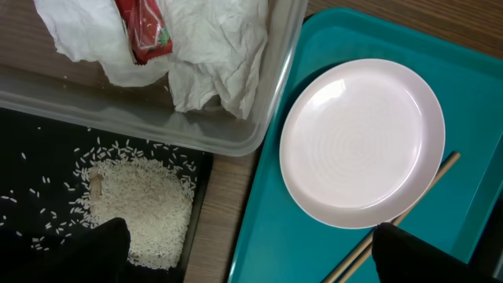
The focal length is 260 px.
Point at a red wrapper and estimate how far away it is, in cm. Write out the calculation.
Pixel: (149, 38)
Edges: (126, 33), (163, 21)
Apparent size = √((163 - 126)² + (33 - 21)²) = 39 px
Real size ≈ 3.3 cm
Depth = focal length · real size / apparent size = 260 · 3.3 / 39 = 22.0 cm
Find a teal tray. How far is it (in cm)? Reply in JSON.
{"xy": [291, 248], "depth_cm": 31.2}
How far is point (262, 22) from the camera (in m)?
0.23
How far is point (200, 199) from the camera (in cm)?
28.5
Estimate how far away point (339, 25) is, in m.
0.26
